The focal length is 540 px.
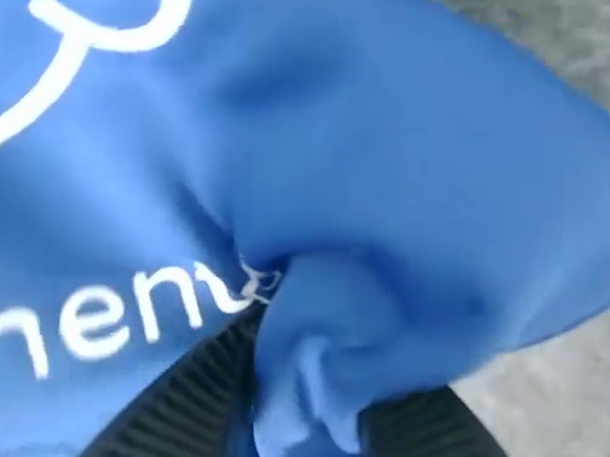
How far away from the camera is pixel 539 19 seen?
91 mm

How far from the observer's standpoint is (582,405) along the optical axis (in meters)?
0.153

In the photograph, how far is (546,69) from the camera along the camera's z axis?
0.306 ft

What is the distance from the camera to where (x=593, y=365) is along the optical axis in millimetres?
143

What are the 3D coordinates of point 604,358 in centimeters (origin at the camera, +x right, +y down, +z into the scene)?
(8.0, 3.5, 14.1)

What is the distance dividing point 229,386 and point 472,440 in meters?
0.045

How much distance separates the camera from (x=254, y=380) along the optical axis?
4.48 inches

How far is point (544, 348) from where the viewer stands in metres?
0.139

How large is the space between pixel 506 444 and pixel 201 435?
0.113 meters

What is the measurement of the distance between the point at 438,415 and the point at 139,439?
50 millimetres

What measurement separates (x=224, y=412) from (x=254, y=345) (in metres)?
0.020

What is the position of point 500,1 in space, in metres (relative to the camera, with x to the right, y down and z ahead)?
(0.032, -0.038, 0.089)

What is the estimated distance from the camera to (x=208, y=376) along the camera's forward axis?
10.5 cm

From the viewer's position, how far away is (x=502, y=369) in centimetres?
14.5

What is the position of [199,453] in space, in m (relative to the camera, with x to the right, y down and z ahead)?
(-0.017, 0.036, 0.088)

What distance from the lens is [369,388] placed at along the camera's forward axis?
0.103m
